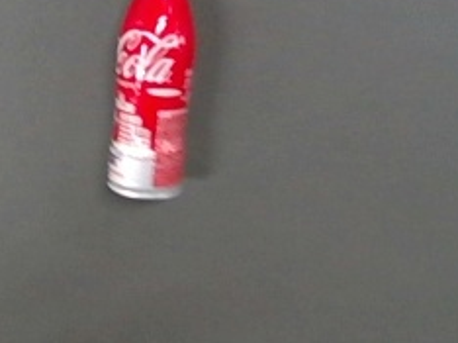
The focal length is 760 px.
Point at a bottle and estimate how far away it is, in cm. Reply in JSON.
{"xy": [149, 59], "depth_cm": 48.3}
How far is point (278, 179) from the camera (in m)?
0.541
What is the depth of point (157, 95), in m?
0.489
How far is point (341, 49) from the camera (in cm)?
51.8
